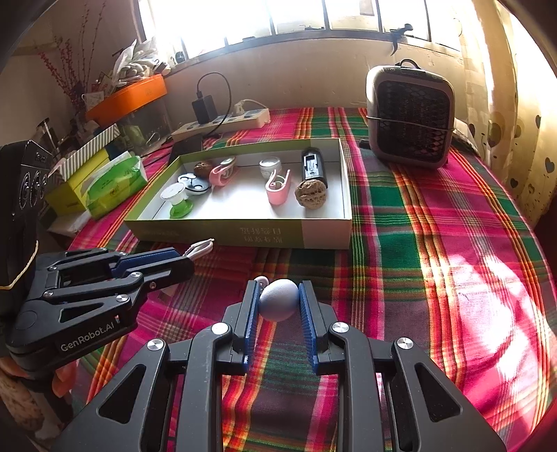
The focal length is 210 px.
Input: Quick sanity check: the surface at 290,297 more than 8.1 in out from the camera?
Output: No
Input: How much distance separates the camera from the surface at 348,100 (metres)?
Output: Approx. 0.466 m
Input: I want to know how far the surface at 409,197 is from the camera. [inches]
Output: Approx. 7.9 in
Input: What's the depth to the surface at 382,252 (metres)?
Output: Approx. 0.162 m
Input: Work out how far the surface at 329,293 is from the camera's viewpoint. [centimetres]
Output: Approx. 14.9 cm
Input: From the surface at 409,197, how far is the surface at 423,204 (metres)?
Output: Approx. 0.018 m
